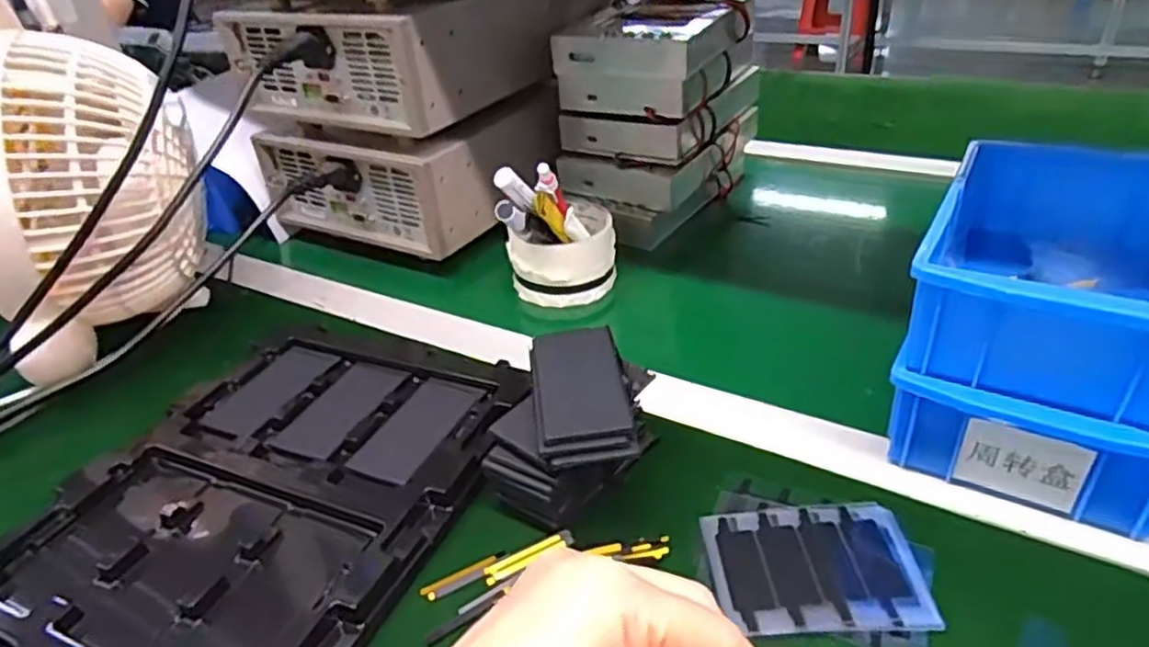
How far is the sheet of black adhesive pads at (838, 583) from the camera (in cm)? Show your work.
Edge pixels: (710, 577), (926, 578)
Actual span ≈ 10.5 cm
Span in pixels = √((926 − 710)² + (578 − 577)²) = 216 px
Focal length ≈ 720 px
Depth = focal length × actual span ÷ span in pixels = 720 × 10.5 ÷ 216 = 35.0 cm
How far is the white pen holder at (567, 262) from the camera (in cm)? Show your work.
Edge pixels: (506, 253), (616, 253)
Actual span ≈ 8.9 cm
Span in pixels = 616 − 506 = 110 px
Depth = focal length × actual span ÷ span in pixels = 720 × 8.9 ÷ 110 = 58.3 cm
